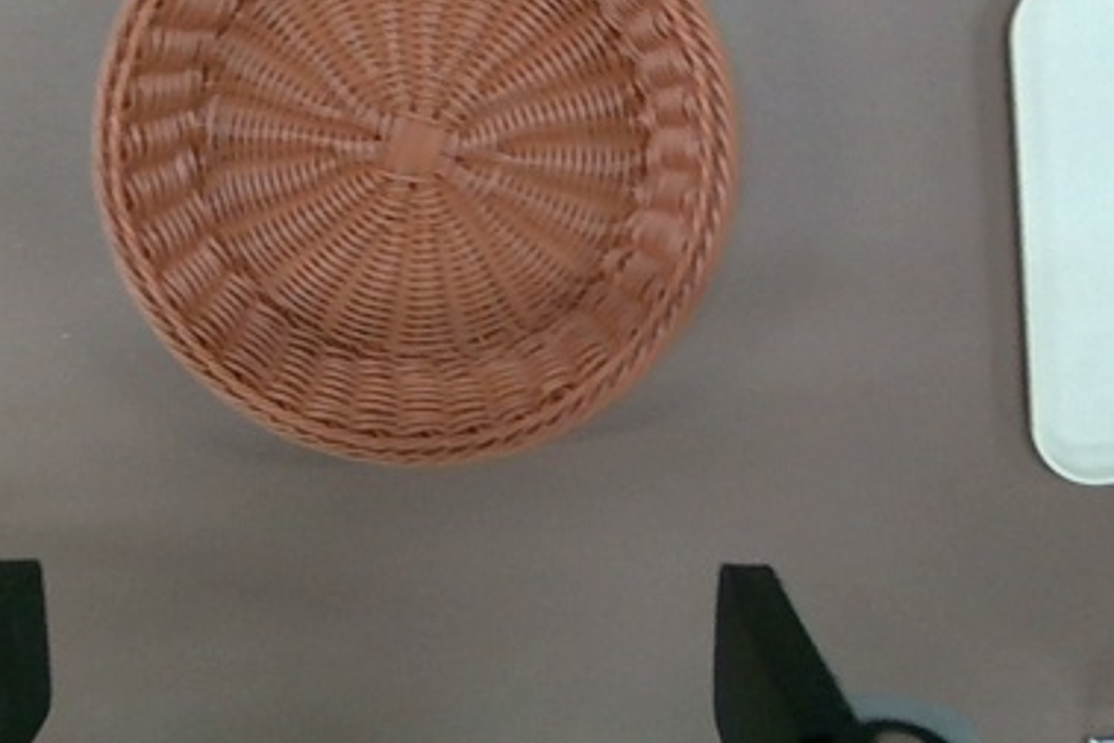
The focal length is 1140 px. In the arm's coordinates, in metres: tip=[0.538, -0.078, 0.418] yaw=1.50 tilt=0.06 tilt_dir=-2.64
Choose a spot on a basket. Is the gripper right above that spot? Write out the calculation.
Basket: pixel (412, 142)
Going straight down, the gripper lands at: (470, 224)
Gap right in the image ≈ -0.028 m
Gap up in the image ≈ 0.041 m
Image right, in the arm's axes = (cos(yaw), sin(yaw)) = (cos(1.50), sin(1.50)) = (0.071, 0.997)
Image up, in the arm's axes = (-sin(yaw), cos(yaw)) = (-0.997, 0.071)
Move = gap right * image right + gap up * image up = -0.028 * (0.071, 0.997) + 0.041 * (-0.997, 0.071) = (-0.043, -0.025) m
Target = tip + move = (0.538, -0.078) + (-0.043, -0.025) = (0.495, -0.103) m
Distance to move = sqrt((-0.043)^2 + (-0.025)^2) = 0.050 m
Lined up (within 0.02 m)? 0.050 >= 0.02, so no
